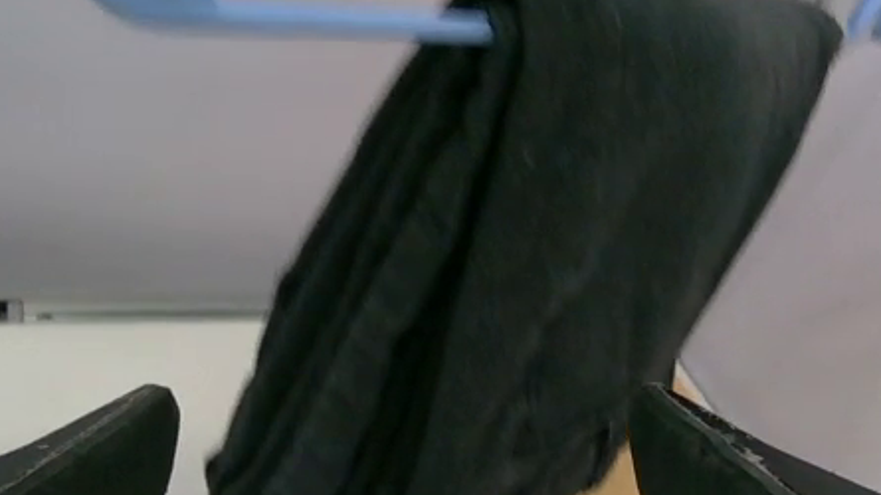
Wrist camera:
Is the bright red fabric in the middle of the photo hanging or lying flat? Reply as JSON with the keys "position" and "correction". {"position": "hanging", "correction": "The fabric is black or very dark, not bright red."}
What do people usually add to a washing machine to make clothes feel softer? Fabric softener
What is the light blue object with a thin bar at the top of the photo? A clothes hanger
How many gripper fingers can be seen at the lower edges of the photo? Two
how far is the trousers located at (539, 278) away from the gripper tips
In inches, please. Something like 2.5 inches.
